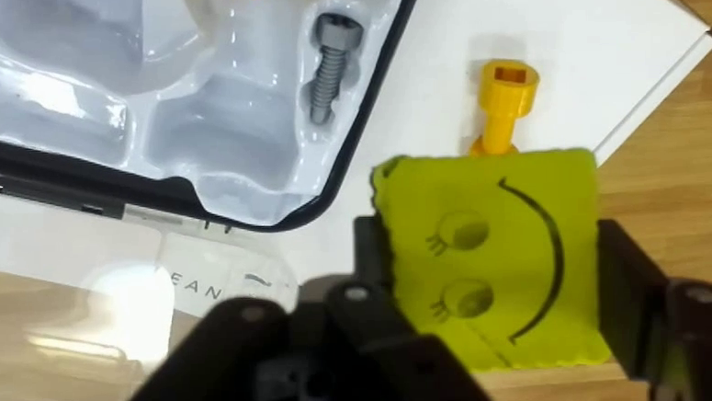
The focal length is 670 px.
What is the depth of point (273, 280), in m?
0.459
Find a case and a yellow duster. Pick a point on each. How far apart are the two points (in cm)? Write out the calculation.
Case: at (63, 5), depth: about 31.0 cm
Yellow duster: at (492, 257), depth: about 15.4 cm
Gap across the image: about 19.4 cm
Depth gap = 31.0 - 15.4 = 15.6 cm
Straight-line distance = sqrt(gap across the image^2 + depth gap^2) = sqrt(19.4^2 + 15.6^2) = 24.9 cm
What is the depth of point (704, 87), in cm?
51.4
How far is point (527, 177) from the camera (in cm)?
15.7
